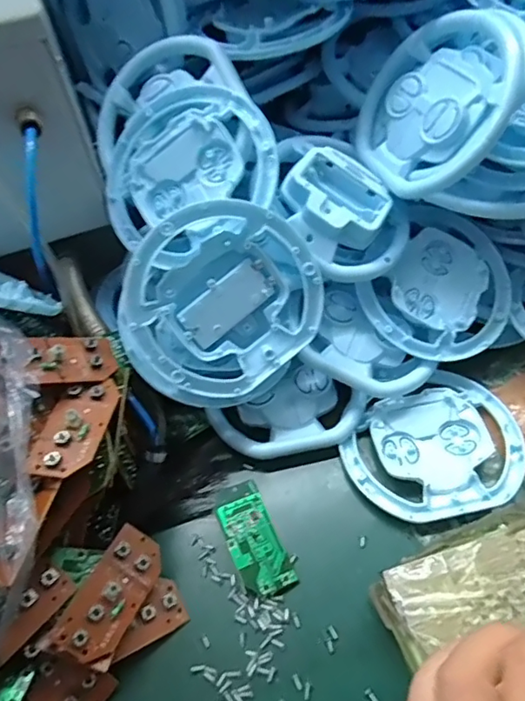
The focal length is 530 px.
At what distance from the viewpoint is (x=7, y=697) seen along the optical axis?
237 mm

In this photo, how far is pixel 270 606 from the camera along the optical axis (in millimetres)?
275

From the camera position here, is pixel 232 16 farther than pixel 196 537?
Yes

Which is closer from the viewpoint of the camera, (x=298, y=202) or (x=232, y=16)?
(x=298, y=202)

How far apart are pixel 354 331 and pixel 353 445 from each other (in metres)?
0.07

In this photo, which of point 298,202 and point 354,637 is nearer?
point 354,637

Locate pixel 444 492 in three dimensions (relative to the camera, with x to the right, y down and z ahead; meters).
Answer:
(0.103, 0.080, 0.300)

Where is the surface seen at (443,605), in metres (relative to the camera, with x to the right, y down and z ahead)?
(0.085, 0.120, 0.250)

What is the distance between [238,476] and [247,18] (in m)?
0.30

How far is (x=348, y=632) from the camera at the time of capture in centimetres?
26.6

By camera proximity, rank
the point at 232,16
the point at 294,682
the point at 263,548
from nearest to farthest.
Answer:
the point at 294,682, the point at 263,548, the point at 232,16

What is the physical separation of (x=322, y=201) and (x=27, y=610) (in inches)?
10.15

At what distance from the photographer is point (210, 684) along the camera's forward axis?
25.6 centimetres

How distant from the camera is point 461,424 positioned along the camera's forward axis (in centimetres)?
32.8

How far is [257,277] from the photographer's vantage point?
296mm

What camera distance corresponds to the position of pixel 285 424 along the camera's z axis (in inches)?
12.98

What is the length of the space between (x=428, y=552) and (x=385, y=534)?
0.03 m

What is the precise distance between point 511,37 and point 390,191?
0.317 ft

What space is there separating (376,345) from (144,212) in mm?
162

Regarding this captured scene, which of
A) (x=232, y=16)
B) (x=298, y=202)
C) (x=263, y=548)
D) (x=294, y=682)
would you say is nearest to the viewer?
(x=294, y=682)

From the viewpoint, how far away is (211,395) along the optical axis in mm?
300

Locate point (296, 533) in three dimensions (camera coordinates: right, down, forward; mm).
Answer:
(19, 103, 299)

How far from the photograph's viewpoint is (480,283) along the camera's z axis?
0.35 meters
